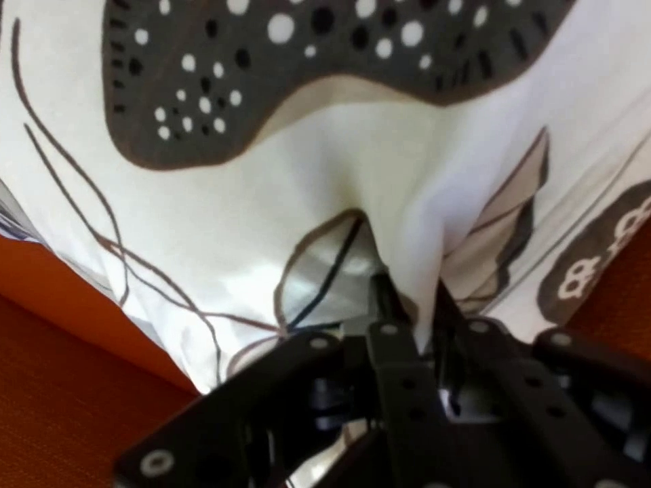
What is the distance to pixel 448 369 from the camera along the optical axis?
131 mm

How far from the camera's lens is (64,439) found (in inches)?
11.67

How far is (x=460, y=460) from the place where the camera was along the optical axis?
0.08m

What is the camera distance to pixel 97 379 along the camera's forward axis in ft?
1.18

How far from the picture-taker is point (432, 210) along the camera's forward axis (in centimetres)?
13.3

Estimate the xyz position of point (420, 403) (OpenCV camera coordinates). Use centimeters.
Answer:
(1.8, 3.0, 9.2)

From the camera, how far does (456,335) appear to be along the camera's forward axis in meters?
0.13

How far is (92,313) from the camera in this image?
0.38 meters

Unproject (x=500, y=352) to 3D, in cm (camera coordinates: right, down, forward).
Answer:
(4.1, 2.5, 11.6)

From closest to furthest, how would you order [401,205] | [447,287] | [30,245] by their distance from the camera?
[401,205], [447,287], [30,245]

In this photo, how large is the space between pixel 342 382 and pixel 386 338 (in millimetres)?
15

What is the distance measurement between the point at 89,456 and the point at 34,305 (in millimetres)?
148

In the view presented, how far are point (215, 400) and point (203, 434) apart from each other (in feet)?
0.03

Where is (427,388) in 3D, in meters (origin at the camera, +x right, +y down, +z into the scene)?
(0.020, 0.028, 0.097)

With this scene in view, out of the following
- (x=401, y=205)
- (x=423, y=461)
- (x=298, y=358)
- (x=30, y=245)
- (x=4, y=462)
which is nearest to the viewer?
(x=423, y=461)

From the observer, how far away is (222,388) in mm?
103

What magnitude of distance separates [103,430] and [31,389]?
0.174ft

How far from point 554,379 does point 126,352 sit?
360mm

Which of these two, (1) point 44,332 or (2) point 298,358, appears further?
(1) point 44,332

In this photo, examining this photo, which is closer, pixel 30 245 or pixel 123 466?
pixel 123 466

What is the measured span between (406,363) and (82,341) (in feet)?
1.16

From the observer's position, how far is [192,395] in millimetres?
397

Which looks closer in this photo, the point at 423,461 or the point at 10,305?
the point at 423,461
